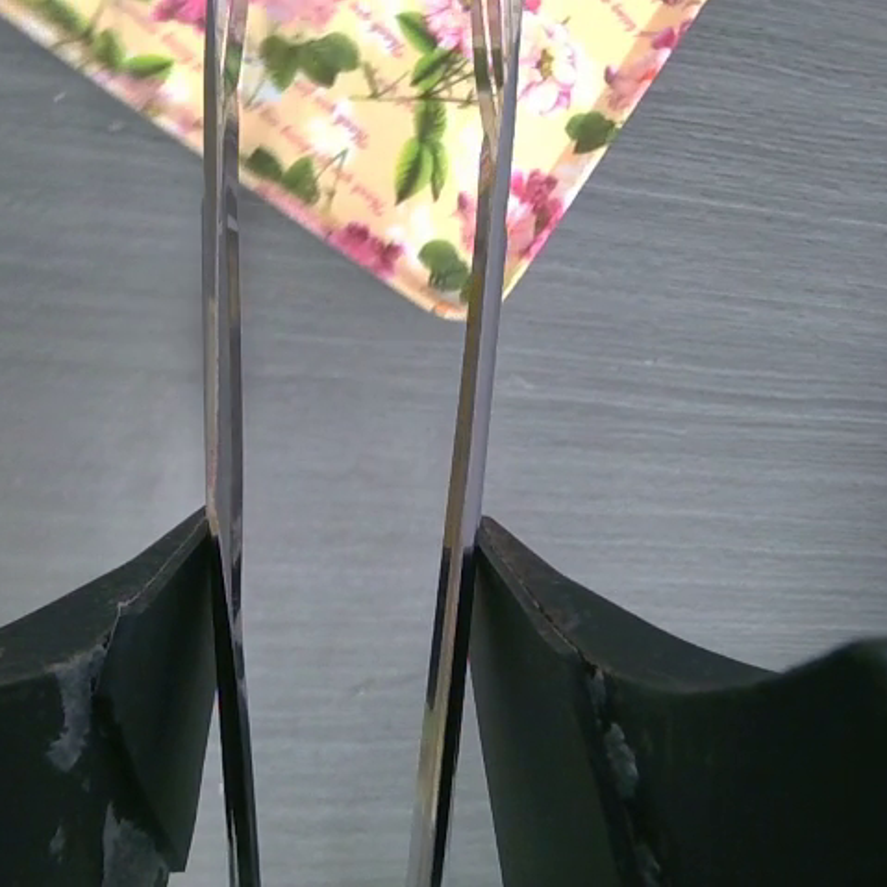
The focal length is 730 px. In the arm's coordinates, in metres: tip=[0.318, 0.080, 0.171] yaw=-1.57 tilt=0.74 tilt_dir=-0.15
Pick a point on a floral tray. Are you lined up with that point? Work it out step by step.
Floral tray: pixel (362, 132)
Going straight down, the gripper lands at: (299, 430)
Error right in the picture ≈ 0.023 m
Error up in the picture ≈ 0.117 m
Picture right, in the arm's axes = (cos(yaw), sin(yaw)) = (cos(-1.57), sin(-1.57)) = (0.001, -1.000)
Picture up, in the arm's axes = (-sin(yaw), cos(yaw)) = (1.000, 0.001)
Move = error right × picture right + error up × picture up = 0.023 × (0.001, -1.000) + 0.117 × (1.000, 0.001) = (0.117, -0.023) m
New position = tip + move = (0.318, 0.080) + (0.117, -0.023) = (0.435, 0.057) m
Distance to move = √(0.117² + (-0.023)²) = 0.119 m
Lined up (within 0.02 m)? 0.119 ≥ 0.02, so no
